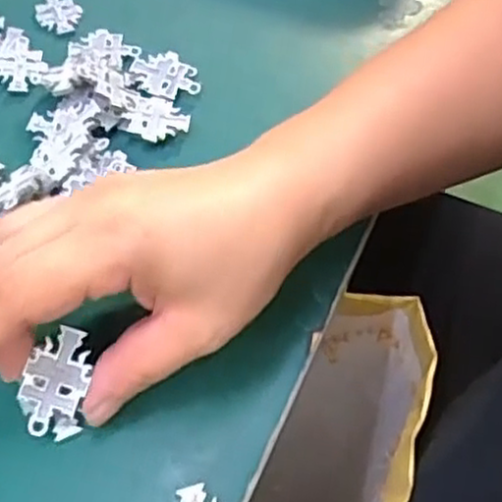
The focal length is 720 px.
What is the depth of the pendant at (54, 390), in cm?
26.5
